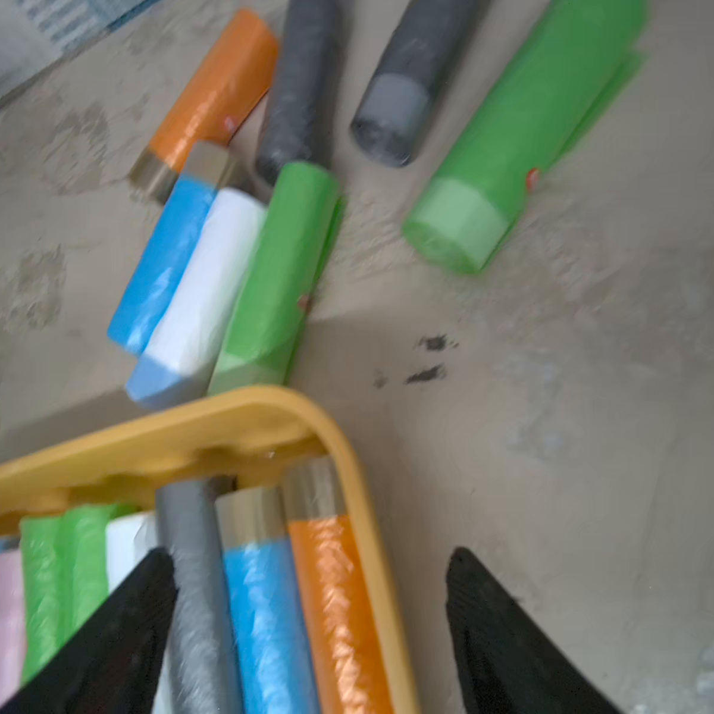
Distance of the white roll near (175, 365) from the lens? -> 26.7 cm
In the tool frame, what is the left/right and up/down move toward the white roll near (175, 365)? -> left by 9.1 cm, down by 3.7 cm
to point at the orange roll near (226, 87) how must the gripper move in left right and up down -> left by 6.6 cm, up by 12.2 cm
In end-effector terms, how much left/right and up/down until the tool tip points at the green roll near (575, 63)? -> right by 13.7 cm, up by 12.2 cm
